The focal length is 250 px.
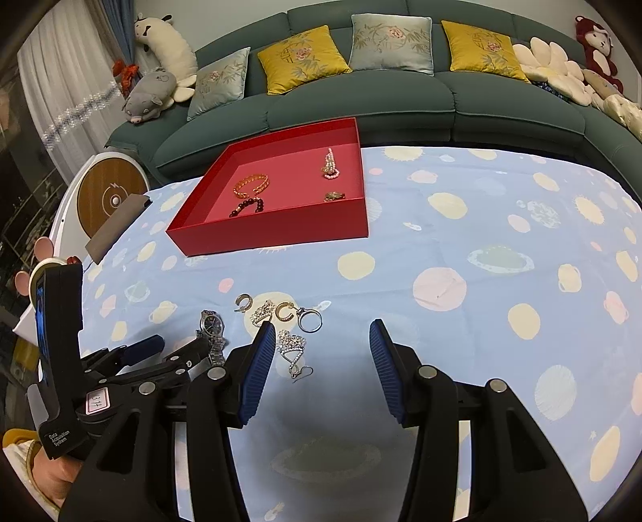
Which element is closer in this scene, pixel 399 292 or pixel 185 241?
pixel 399 292

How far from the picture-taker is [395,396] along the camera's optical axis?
7.4 centimetres

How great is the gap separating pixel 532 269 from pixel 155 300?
42.3 cm

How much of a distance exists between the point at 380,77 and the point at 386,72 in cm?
11.3

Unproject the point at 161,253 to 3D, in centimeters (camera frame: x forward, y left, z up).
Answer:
(32.4, 24.6, 1.1)

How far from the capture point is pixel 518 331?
14.5 centimetres

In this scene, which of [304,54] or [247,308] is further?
[304,54]

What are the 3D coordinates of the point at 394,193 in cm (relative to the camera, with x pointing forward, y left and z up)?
(28.2, -8.8, 8.1)

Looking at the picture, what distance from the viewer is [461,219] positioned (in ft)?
0.76

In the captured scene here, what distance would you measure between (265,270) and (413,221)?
0.533ft

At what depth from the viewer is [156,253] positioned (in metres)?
0.33

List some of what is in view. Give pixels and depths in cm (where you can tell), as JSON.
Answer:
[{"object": "green sofa", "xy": [401, 105], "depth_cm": 68.9}, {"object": "dark bead bracelet", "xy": [247, 207]}, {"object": "sparkly crown-shaped earring", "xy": [291, 345], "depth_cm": 18.9}]

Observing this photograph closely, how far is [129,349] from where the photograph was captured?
17.0 cm

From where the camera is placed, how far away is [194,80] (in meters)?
1.12

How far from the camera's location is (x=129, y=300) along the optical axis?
27.4 centimetres

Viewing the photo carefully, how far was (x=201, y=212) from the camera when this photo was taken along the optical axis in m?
0.33

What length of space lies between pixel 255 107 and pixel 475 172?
0.94m
